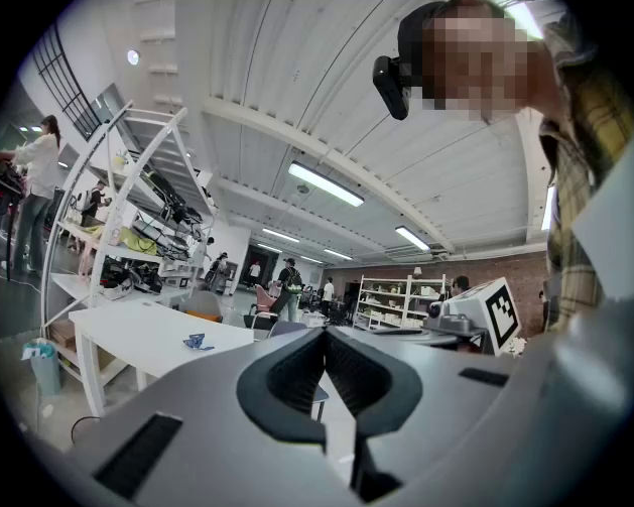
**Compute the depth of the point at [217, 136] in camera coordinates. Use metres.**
Roughly 1.774 m from the viewpoint.

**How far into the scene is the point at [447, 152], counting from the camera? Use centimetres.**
Its depth is about 125.0 cm.

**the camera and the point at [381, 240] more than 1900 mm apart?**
yes

